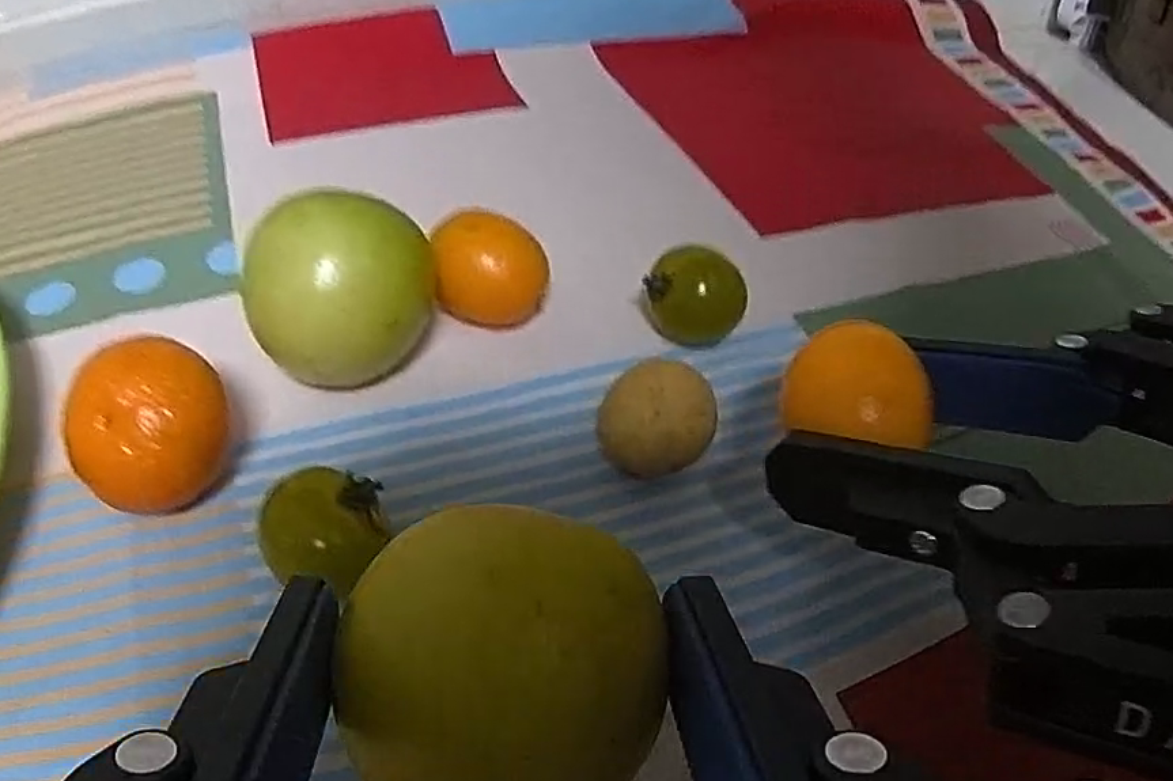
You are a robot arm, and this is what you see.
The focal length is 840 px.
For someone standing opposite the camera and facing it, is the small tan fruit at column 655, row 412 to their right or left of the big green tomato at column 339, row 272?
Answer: left
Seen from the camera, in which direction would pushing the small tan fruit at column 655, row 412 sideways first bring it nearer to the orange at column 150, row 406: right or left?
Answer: left
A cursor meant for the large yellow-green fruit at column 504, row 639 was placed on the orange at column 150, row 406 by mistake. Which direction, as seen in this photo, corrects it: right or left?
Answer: right
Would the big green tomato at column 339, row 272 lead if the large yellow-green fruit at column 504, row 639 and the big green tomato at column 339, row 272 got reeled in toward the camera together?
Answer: no
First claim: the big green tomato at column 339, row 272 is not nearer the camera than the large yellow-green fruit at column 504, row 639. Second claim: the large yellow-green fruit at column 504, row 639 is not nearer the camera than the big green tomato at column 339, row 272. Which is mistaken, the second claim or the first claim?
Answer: the second claim
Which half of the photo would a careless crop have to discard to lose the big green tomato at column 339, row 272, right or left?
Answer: left
